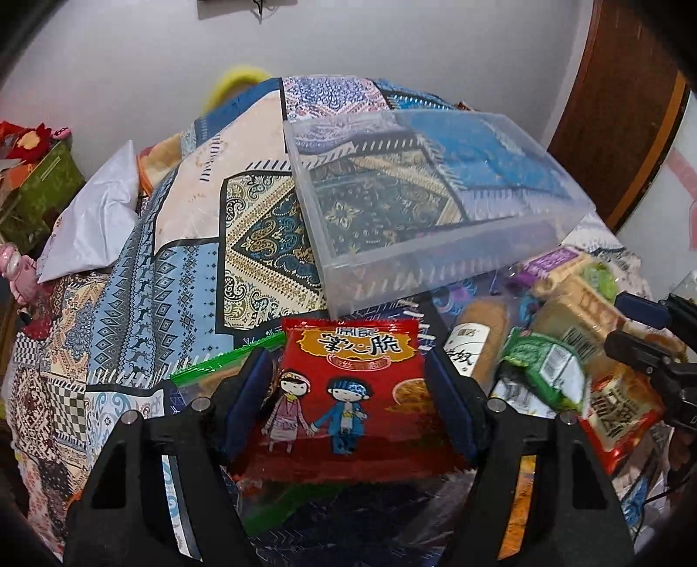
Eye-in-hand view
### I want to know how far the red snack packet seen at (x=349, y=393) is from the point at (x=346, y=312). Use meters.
0.085

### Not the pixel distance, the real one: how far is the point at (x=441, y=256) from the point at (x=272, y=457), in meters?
0.137

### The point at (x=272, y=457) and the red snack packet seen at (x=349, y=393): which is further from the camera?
red snack packet seen at (x=349, y=393)

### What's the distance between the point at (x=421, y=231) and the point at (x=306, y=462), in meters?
0.205

